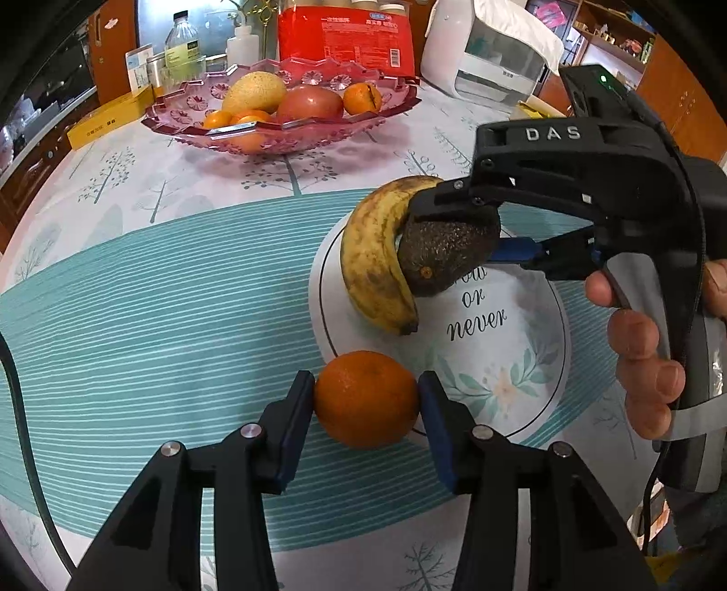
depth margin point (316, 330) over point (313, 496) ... 43 mm
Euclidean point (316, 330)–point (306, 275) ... 38 mm
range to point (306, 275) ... 171 mm
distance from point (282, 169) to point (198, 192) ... 79 mm
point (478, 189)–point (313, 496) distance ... 161 mm
